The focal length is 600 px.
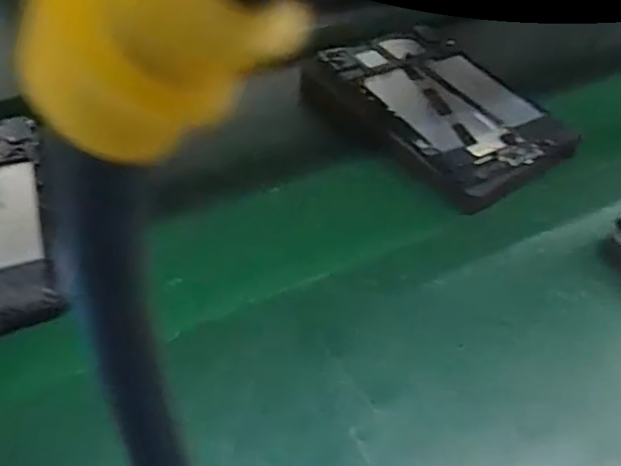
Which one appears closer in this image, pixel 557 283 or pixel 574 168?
pixel 557 283

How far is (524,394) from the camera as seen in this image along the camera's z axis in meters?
0.394

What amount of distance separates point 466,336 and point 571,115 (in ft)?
1.087

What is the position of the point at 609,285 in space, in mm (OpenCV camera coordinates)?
(219, 39, 444)

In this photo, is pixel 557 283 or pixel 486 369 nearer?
pixel 486 369

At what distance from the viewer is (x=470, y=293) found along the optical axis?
0.443 metres

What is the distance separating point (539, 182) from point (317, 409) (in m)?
0.301

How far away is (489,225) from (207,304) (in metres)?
0.233

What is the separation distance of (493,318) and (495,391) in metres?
0.057

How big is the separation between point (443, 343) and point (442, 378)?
2.7 centimetres

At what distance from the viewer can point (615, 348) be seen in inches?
16.33

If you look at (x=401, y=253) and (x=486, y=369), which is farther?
(x=401, y=253)

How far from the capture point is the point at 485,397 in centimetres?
39.3

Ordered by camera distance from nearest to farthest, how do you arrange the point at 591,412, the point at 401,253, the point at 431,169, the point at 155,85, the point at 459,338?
the point at 591,412, the point at 459,338, the point at 401,253, the point at 431,169, the point at 155,85

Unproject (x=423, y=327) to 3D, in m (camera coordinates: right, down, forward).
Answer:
(0.079, 0.066, 0.424)

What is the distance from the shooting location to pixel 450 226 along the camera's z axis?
0.483 m

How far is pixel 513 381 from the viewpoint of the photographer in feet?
1.314

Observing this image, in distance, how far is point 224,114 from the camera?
2.184 ft

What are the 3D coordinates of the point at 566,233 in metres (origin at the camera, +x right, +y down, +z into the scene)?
(0.204, 0.000, 0.483)

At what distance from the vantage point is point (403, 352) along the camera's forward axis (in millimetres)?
409

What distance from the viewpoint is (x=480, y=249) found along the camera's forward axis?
46.9 centimetres

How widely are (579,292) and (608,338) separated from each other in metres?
0.039

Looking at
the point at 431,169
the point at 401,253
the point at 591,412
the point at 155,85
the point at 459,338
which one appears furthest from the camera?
the point at 155,85
